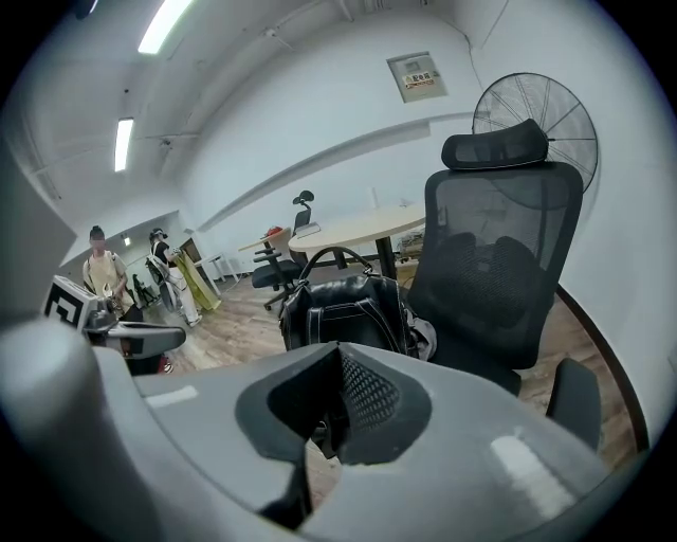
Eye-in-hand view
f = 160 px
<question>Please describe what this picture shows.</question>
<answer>A wide-angle view from behind a grey gripper shows an indoor room with white walls and a wood-look floor, containing office chairs, a black bag, a light-coloured table, a large fan and people standing in the background on the left.</answer>
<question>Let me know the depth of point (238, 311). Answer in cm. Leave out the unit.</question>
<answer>191</answer>
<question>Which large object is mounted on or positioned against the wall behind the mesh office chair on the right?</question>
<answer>A large round fan.</answer>
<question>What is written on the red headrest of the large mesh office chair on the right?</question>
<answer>The headrest of that chair is black rather than red, and no writing is visible on it.</answer>
